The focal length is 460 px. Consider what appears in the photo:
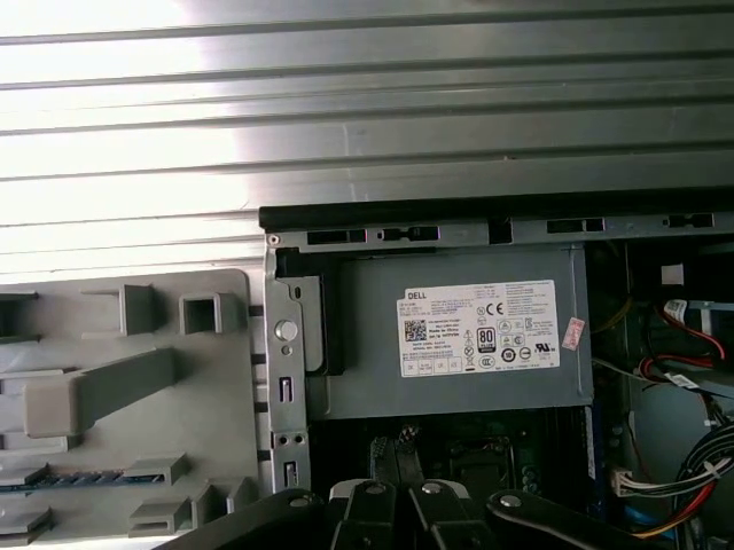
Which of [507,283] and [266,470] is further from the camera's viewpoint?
[266,470]

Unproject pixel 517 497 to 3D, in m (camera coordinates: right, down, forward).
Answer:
(0.033, 0.047, 0.098)

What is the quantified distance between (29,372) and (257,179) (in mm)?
238

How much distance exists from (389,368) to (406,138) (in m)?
0.230

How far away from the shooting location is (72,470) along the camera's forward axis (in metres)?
0.364

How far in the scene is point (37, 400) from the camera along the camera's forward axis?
22.8 cm

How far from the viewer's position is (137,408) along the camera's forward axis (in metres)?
0.366

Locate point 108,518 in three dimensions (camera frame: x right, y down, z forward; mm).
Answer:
(-207, 192, 362)

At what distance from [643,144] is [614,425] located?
9.23 inches

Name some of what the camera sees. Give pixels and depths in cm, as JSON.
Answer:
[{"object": "ram", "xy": [52, 482], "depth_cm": 35.4}, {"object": "tray", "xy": [125, 424], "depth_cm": 36.5}]

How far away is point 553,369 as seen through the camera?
21.9 cm

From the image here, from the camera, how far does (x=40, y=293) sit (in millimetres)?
369

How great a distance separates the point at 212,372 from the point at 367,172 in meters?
0.208

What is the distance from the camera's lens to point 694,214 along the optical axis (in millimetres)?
212

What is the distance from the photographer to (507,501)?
9.6 cm

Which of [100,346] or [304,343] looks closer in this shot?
[304,343]

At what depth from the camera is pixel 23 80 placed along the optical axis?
0.380 metres

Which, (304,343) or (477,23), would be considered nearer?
(304,343)
